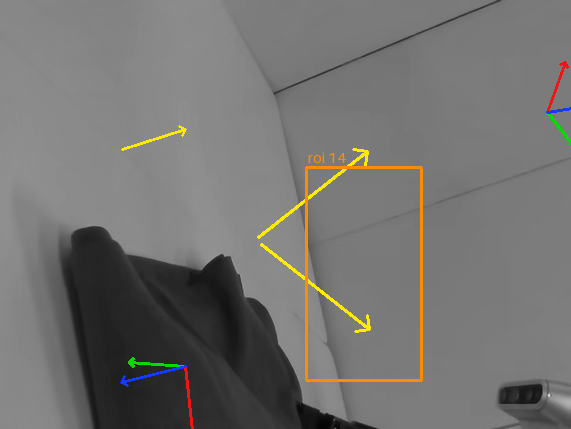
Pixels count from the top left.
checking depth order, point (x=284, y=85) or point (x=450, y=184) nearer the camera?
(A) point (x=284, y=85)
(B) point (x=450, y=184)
(B) point (x=450, y=184)
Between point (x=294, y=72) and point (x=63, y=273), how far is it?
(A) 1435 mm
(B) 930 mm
(B) 930 mm
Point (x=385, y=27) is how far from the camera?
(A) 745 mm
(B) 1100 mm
(B) 1100 mm
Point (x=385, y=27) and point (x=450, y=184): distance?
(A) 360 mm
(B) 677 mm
(A) 360 mm
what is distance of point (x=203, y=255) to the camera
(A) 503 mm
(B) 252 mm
(A) 503 mm
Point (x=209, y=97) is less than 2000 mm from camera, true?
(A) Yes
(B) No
(A) Yes
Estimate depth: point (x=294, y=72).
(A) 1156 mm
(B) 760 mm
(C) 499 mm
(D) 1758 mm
(A) 1156 mm
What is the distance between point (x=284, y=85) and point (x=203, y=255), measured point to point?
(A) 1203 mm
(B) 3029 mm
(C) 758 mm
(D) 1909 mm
(C) 758 mm
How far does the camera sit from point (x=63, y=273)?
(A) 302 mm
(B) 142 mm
(A) 302 mm
